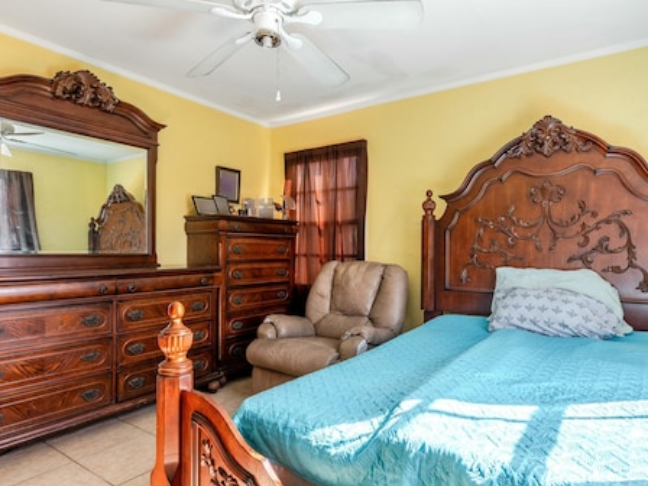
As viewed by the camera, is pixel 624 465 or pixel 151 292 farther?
pixel 151 292

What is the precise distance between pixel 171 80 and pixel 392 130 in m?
1.91

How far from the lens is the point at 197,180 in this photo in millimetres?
3814

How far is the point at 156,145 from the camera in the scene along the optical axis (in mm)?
3421

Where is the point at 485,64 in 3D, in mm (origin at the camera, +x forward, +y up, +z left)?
(3012, 1309, -1188)

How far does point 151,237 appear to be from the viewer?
3371 mm

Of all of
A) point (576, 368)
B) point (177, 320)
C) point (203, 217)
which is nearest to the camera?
point (177, 320)

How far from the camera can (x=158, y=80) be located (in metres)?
3.46

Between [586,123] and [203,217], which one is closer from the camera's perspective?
[586,123]

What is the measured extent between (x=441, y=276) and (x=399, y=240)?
0.65 metres

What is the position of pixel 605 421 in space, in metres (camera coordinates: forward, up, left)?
(1.11, -0.50, -0.79)

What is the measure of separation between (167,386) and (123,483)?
3.98 feet

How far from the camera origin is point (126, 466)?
7.37 ft

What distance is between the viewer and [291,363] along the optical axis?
111 inches

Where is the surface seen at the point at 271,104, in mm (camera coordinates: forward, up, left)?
(3947, 1308, 495)

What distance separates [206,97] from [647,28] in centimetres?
333

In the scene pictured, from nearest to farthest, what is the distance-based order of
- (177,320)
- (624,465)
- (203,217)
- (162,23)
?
(624,465) → (177,320) → (162,23) → (203,217)

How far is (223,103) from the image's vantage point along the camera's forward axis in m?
3.95

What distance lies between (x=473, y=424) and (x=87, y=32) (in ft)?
10.2

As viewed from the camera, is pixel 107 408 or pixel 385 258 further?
pixel 385 258

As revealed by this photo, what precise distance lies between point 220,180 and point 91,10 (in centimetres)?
174

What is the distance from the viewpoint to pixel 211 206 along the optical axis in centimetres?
379

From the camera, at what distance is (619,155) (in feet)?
8.15
